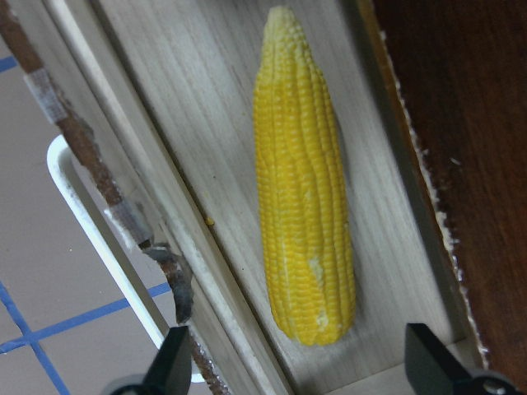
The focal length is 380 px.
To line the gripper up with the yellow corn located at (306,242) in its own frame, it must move 2.9 centimetres up.
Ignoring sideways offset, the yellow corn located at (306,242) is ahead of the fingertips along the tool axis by 4.7 centimetres.
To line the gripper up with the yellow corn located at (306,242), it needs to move 0.9 centimetres right.
